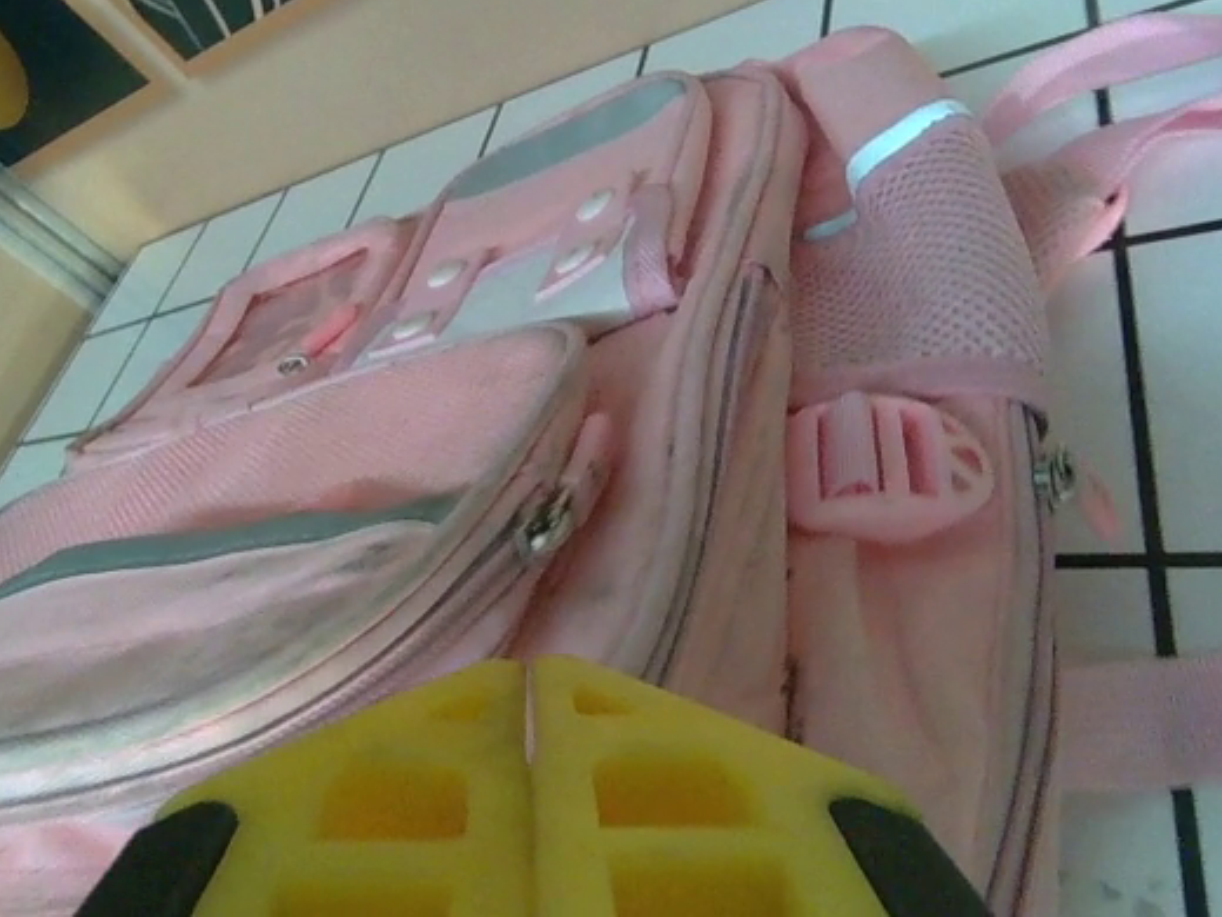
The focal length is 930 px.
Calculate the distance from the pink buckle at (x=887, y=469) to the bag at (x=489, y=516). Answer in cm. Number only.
9.2

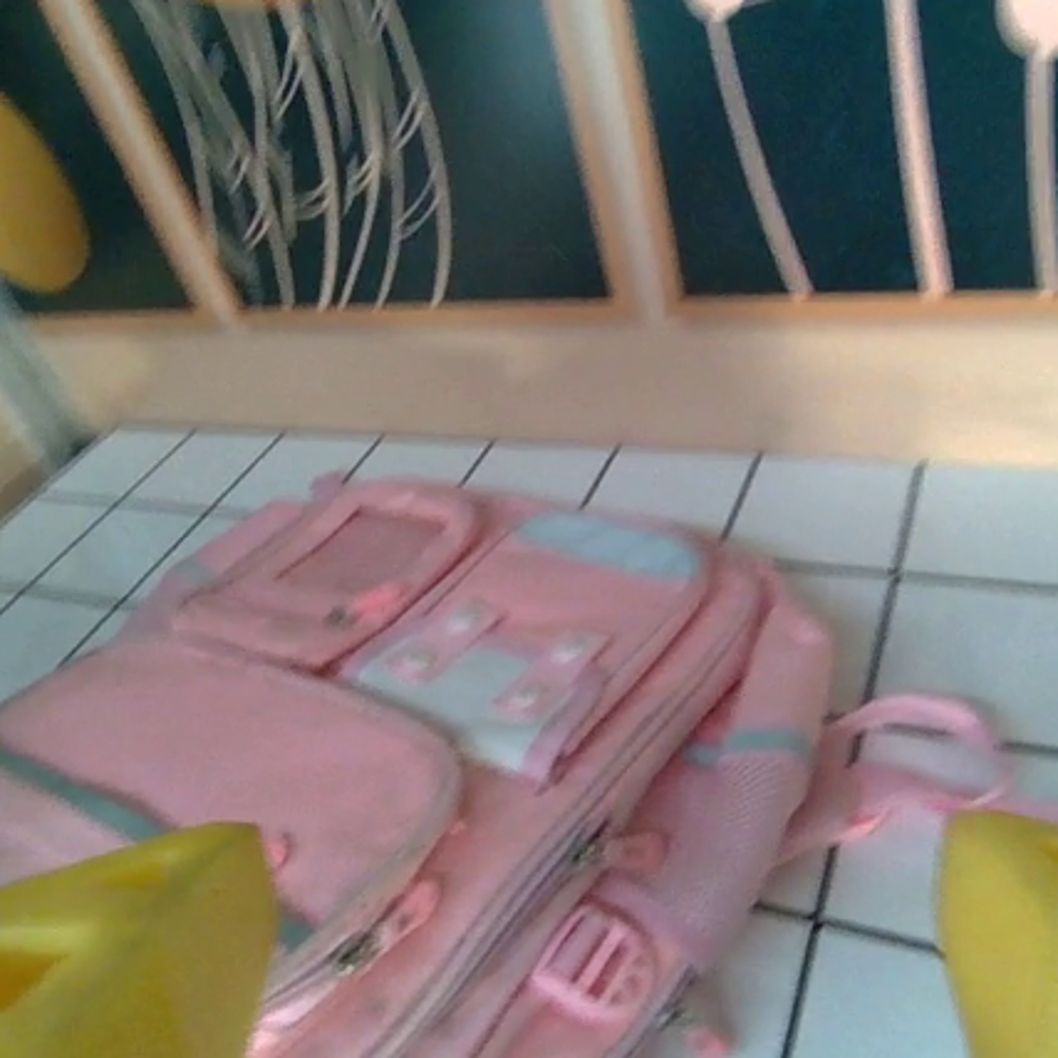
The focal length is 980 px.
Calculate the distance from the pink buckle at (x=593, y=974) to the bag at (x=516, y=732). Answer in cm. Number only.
9.4

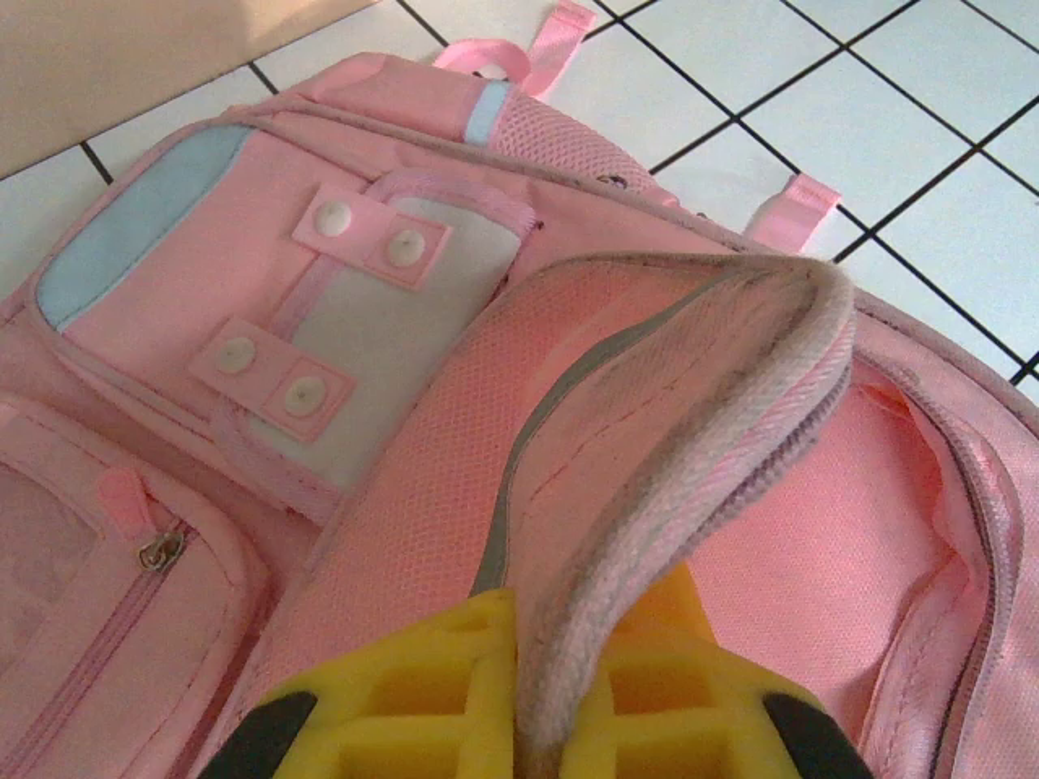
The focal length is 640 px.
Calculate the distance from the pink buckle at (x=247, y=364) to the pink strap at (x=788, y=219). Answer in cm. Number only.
27.8

